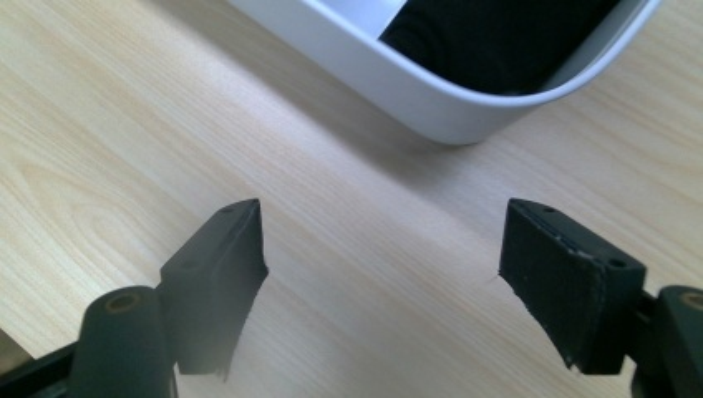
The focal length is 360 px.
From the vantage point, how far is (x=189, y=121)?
0.614 ft

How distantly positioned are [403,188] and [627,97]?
0.11 meters

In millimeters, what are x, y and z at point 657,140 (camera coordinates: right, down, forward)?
(144, -28, 167)

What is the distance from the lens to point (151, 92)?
19.0cm

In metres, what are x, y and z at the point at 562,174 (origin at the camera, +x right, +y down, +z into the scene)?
(0.101, -0.012, 0.169)

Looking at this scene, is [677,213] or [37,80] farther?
[37,80]

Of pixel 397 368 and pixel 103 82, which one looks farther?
pixel 103 82

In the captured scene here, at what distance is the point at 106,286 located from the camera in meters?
0.19

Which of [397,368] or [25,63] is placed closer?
[397,368]

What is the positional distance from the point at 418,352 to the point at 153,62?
202 millimetres

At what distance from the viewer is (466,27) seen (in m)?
0.17

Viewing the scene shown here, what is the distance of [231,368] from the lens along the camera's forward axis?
0.587 ft

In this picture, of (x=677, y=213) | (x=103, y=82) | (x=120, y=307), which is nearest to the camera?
(x=120, y=307)

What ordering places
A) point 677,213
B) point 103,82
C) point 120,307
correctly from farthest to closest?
point 103,82 > point 677,213 > point 120,307

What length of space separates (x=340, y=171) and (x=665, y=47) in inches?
6.50

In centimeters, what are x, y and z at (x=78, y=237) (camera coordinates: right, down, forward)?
(-14.4, 2.0, 18.9)

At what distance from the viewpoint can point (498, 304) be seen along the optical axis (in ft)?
0.55

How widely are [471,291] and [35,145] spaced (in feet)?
0.79

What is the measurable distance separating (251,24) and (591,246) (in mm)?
183

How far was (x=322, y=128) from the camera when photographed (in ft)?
0.59

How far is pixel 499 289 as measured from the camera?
0.17 m

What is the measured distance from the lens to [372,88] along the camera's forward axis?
0.15m
